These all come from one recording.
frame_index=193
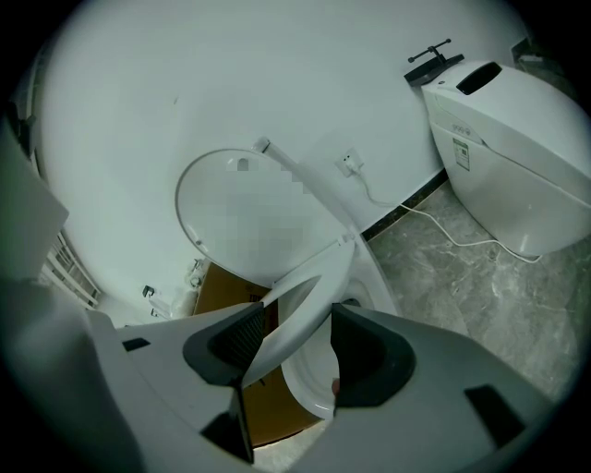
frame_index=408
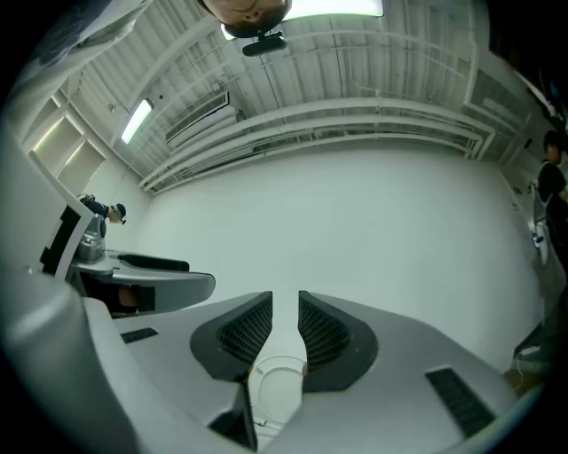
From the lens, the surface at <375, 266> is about 722 millimeters away.
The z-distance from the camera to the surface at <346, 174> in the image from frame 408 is 1101 millimeters.
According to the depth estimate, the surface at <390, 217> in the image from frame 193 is 673 millimeters from the camera.
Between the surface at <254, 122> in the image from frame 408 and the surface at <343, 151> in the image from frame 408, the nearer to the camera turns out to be the surface at <254, 122> in the image from frame 408.
